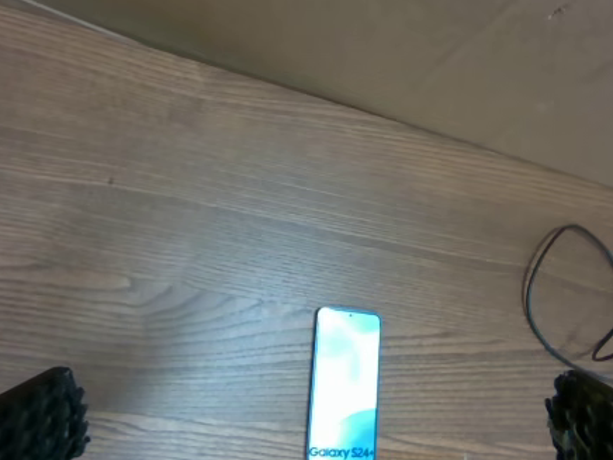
Of the two, pixel (x=235, y=380) and pixel (x=456, y=148), which is closest to the camera? pixel (x=235, y=380)
What is the distance between the camera and pixel (x=259, y=54) (centimetres)? Leave out the unit. 50.4
So which is further, pixel (x=581, y=38) or pixel (x=603, y=89)? pixel (x=603, y=89)
Looking at this photo, what's the depth of pixel (x=204, y=391) (centimetres)? Leave out the unit. 43.9
